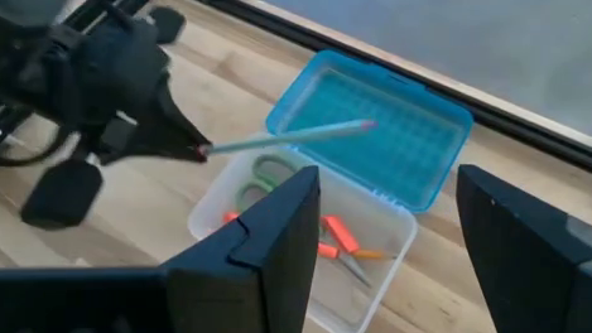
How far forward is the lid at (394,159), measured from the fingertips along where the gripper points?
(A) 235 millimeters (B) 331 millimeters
B

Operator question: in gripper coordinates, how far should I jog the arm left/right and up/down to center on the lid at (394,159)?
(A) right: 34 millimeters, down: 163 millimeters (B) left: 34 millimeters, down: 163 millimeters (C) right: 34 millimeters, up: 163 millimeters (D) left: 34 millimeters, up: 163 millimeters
A

